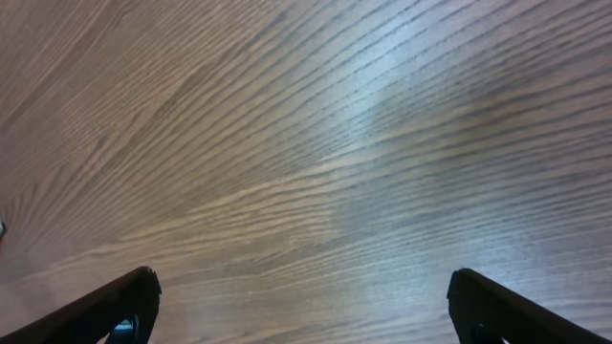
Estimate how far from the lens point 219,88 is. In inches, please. 11.1 inches.
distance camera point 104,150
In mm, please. 368 millimetres.
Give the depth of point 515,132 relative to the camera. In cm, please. 20.7 centimetres.
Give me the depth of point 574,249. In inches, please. 8.5 inches.
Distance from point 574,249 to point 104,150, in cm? 46.1 centimetres.
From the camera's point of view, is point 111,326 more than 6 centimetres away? Yes.
